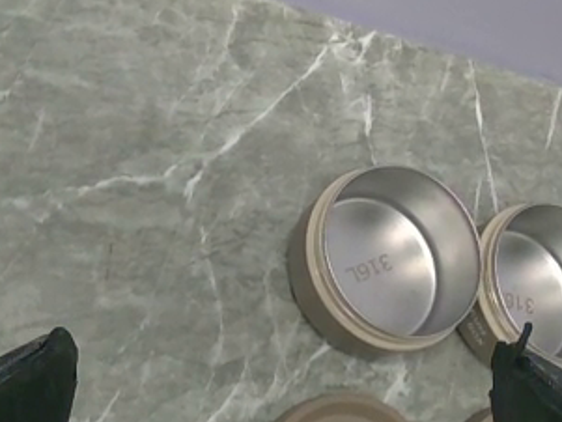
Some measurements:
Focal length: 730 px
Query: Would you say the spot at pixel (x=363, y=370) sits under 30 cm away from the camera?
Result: Nope
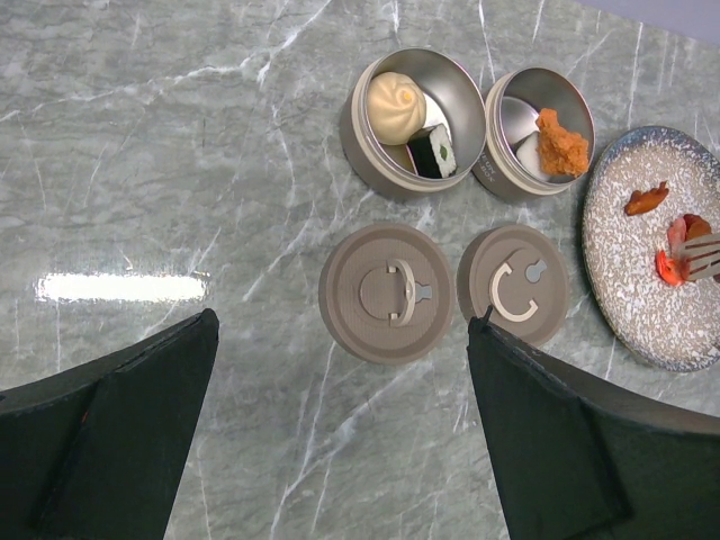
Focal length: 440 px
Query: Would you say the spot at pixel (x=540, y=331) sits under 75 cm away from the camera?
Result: Yep
